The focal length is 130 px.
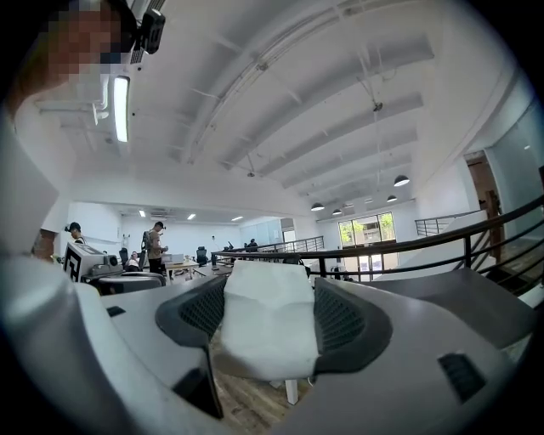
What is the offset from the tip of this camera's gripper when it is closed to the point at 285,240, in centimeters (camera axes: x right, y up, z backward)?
(64.9, -111.3, -603.0)

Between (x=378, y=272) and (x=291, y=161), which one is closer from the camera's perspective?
(x=378, y=272)

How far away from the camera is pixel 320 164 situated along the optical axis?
4.662 m

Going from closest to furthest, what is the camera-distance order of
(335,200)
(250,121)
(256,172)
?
1. (250,121)
2. (256,172)
3. (335,200)

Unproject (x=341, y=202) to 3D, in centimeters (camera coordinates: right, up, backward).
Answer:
(396.3, 76.4, -681.6)

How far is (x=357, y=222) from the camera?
6.283 meters

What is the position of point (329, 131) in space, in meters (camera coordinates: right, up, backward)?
(1.583, 2.338, -3.000)

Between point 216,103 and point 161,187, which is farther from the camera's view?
point 161,187

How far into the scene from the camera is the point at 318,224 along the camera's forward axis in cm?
715.8

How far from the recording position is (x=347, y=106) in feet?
7.101

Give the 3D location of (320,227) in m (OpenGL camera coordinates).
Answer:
(2.834, -0.656, -7.159)

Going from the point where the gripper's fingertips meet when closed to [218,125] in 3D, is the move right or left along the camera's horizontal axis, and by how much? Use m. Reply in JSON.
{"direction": "left", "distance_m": 1.091}

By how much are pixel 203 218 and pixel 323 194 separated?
257.84 inches

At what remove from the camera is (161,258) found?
263.5 centimetres

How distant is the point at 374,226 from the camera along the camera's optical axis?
5789 millimetres

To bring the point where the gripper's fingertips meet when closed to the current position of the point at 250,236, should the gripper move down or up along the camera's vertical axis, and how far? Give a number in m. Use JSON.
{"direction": "down", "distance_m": 0.982}

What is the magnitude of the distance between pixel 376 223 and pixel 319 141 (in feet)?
17.815

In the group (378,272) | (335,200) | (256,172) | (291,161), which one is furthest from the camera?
(335,200)

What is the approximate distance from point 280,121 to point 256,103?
65.6 centimetres

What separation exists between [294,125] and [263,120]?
82.5 cm

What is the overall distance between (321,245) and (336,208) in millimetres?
2321

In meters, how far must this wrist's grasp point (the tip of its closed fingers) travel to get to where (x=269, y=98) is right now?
3.002

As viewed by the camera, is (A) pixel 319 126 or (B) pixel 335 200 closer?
(A) pixel 319 126

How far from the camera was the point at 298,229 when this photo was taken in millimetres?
6355

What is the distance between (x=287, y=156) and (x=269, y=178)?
1587mm

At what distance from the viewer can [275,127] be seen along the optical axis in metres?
2.575

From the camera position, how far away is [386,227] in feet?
17.686
